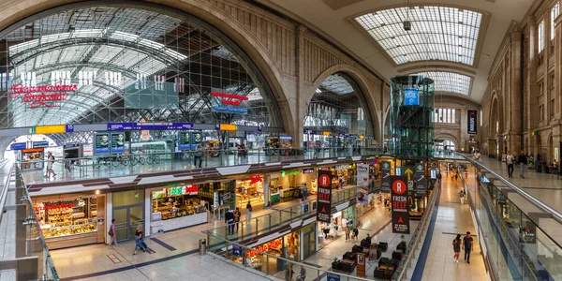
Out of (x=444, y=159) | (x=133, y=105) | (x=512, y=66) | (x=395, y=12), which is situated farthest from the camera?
(x=444, y=159)

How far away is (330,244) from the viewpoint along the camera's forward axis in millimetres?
25422

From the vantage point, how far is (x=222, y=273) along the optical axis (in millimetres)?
11617

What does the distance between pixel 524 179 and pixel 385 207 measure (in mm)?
18603

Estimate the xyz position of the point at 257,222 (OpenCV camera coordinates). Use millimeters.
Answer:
(-1217, 4177, 16453)

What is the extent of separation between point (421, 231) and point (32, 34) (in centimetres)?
2439

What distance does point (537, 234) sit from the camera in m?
3.90

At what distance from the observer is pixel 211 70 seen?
26703mm

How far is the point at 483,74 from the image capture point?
51.5m

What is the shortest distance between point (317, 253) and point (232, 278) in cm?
1340

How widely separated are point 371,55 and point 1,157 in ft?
158

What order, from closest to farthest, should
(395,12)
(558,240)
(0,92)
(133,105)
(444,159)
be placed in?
(558,240) < (0,92) < (133,105) < (395,12) < (444,159)

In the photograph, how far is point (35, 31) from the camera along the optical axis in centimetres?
1886

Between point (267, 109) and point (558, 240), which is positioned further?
point (267, 109)

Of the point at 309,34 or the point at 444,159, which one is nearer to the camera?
the point at 309,34

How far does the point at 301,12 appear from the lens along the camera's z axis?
30953 mm

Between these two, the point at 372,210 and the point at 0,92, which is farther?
the point at 372,210

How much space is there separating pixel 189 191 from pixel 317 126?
79.3 feet

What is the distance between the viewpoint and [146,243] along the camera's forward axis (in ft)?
52.2

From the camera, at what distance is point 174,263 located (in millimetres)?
12828

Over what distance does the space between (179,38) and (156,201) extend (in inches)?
517

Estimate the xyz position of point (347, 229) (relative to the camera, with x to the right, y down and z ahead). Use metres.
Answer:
(5.47, 7.22, 26.34)

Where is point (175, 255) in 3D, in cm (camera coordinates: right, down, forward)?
(-453, 493, 1388)
